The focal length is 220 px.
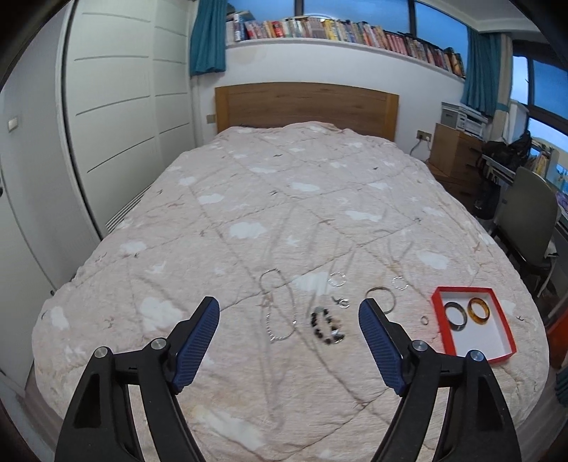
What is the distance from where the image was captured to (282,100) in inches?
59.91

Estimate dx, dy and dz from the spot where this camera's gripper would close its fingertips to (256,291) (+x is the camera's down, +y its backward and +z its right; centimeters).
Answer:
(6.7, -30.9, -6.5)

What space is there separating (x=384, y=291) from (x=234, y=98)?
183.6cm

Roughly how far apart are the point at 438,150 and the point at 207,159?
192.4 cm

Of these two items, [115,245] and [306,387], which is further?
[115,245]

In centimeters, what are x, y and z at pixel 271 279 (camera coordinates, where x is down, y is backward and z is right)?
(8.0, -47.0, -3.8)

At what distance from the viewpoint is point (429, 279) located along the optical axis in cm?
46.5

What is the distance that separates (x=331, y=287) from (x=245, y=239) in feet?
0.856

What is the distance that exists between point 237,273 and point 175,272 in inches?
5.96

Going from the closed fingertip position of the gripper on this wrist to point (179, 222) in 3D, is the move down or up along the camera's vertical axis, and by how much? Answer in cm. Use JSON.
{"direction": "up", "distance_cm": 9.8}

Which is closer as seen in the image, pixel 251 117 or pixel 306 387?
pixel 306 387

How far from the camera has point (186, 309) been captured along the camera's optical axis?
394 mm

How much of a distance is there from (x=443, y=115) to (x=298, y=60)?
1.385m

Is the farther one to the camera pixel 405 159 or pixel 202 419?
pixel 405 159

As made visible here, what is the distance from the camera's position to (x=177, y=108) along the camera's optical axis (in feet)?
4.495

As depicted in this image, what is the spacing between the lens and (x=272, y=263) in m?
0.509

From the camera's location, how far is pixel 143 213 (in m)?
0.706

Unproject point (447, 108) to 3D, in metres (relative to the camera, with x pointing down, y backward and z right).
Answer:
(-1.197, -1.296, 1.426)

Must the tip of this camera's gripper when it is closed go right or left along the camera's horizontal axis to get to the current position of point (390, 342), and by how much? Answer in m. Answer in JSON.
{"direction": "right", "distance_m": 0.042}

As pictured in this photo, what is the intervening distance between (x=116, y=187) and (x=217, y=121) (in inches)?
43.89

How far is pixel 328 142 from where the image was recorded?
1.288 m

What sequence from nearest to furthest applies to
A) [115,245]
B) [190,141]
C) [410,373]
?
[410,373] < [115,245] < [190,141]

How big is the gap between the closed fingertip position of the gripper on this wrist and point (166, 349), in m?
0.079

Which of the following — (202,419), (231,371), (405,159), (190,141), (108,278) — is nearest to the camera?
(202,419)

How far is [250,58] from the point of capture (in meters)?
1.339

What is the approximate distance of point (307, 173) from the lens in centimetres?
96.5

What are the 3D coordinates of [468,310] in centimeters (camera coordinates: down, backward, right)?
(16.5, -37.6, 43.7)
